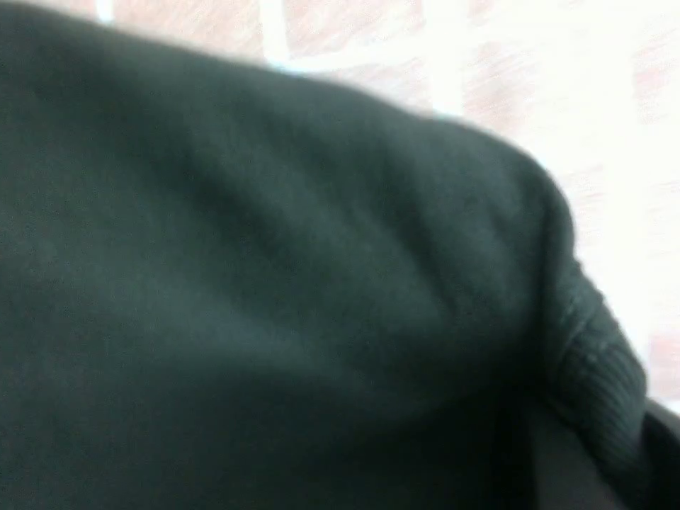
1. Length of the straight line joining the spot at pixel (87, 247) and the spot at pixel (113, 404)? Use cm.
Best guess: 4.0cm.
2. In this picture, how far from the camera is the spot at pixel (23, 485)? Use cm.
Maybe 16.7cm.
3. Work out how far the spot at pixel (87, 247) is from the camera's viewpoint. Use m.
Estimated at 0.159m.
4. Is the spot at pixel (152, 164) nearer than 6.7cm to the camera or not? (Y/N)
N
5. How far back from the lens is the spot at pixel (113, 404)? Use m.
Roughly 0.161m.
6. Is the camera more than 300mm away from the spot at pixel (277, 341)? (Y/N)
N
